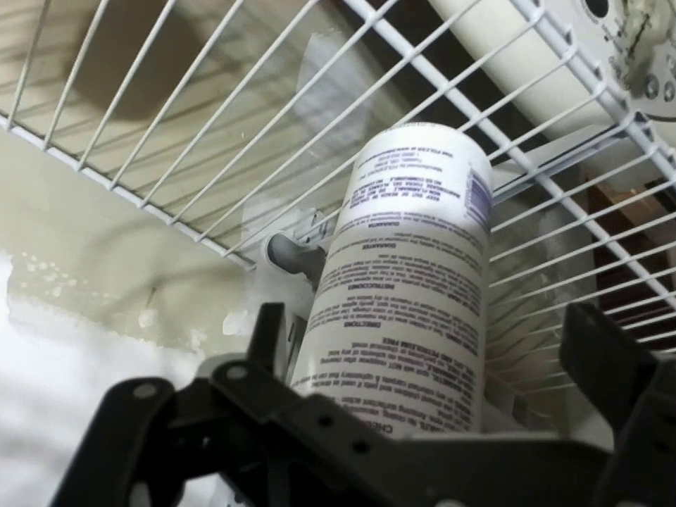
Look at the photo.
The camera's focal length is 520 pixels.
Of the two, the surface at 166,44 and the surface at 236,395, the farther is the surface at 166,44.
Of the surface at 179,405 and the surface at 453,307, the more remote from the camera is the surface at 453,307.
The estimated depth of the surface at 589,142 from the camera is 274 mm.
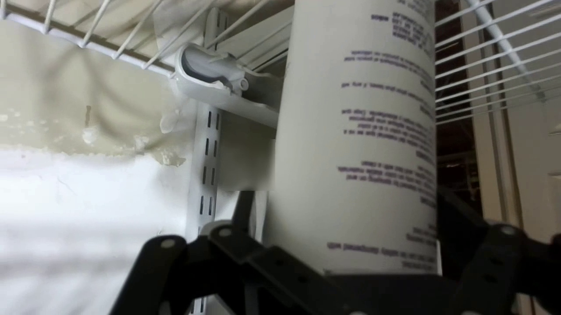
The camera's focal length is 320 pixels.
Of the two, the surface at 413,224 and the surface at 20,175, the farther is the surface at 20,175.
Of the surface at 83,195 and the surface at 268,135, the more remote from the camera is the surface at 268,135.
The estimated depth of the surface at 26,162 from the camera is 259 mm.
